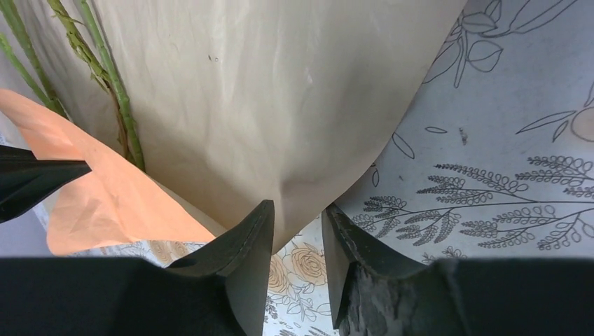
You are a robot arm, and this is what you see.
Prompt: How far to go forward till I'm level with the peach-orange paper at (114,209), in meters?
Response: 0.075 meters.

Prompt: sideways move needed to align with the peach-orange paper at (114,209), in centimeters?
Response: Left 17.8 centimeters.

